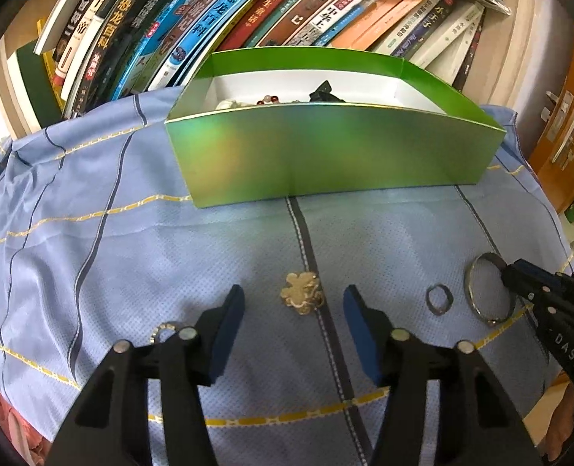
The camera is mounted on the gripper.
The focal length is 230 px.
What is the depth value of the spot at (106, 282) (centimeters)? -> 12.6 centimeters.
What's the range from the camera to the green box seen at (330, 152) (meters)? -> 0.139 meters.
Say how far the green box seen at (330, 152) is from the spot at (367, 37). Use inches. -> 9.8 inches.
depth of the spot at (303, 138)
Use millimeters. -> 127 millimeters.
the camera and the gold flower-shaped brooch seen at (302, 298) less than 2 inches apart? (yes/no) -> No.
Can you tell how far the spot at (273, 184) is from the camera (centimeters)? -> 15.6 centimeters.
